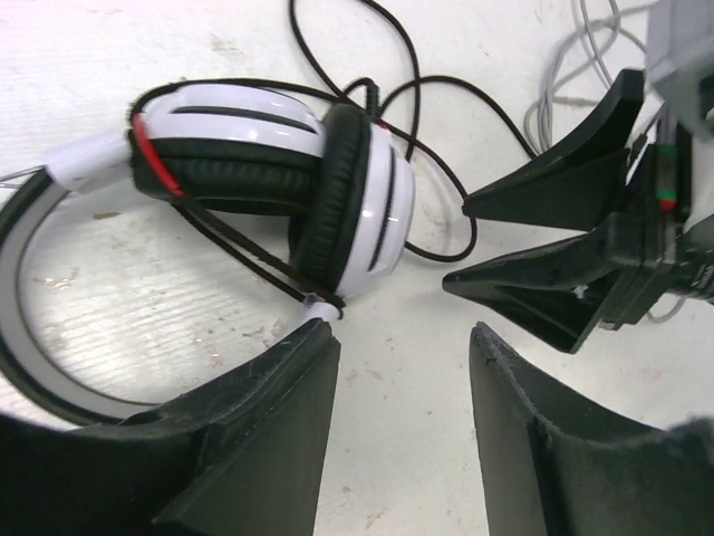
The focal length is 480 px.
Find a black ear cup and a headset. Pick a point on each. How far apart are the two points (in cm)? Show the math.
Black ear cup: pixel (325, 228), depth: about 22.4 cm
Headset: pixel (229, 150), depth: about 20.4 cm
Difference in the image plane: about 4.9 cm
Depth difference = 22.4 - 20.4 = 2.0 cm
Total distance = sqrt(difference in the image plane^2 + depth difference^2) = sqrt(4.9^2 + 2.0^2) = 5.3 cm
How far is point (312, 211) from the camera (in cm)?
22.4
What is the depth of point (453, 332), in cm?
34.4
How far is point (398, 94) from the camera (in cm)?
35.8
